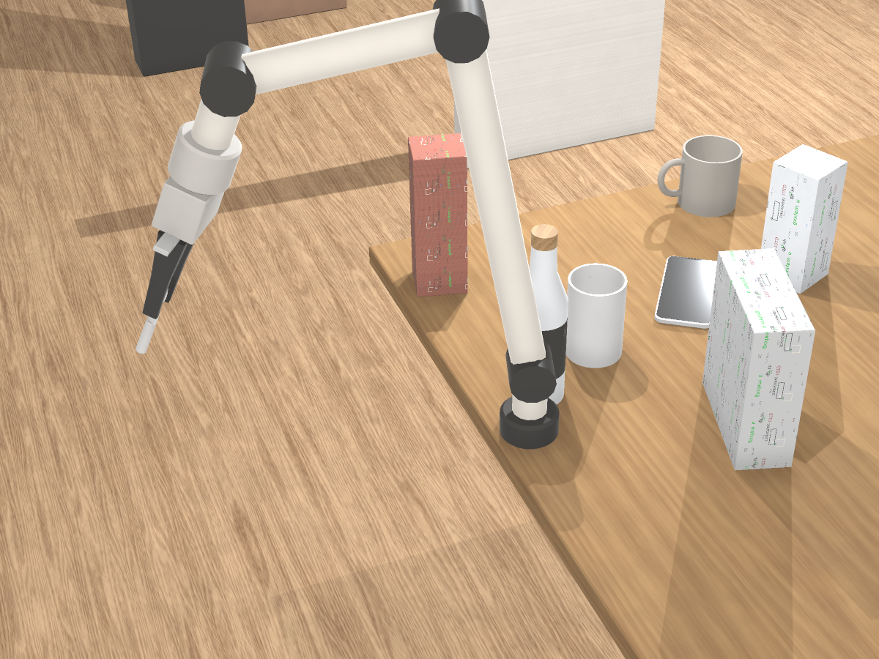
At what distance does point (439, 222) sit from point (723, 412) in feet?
1.460

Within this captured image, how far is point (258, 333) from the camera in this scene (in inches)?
114.08

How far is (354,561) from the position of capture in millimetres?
2358

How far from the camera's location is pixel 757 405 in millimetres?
1512

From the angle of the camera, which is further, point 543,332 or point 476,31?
point 543,332

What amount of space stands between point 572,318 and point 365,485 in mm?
913

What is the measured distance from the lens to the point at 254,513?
2.457 metres

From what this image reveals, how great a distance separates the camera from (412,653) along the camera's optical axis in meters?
2.192

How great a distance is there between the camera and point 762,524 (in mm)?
1496

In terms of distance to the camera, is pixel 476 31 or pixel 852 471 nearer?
pixel 476 31

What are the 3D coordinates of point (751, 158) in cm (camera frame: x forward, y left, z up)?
(346.9, -77.9, 42.8)

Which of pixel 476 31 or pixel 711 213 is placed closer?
pixel 476 31

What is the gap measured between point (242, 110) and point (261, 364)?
1.532 m

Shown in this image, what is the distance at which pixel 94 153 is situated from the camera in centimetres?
354.5

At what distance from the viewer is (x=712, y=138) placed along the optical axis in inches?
79.81

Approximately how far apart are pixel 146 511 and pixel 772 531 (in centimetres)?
131.8

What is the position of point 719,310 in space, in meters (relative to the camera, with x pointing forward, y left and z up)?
(1.593, -0.322, 0.022)
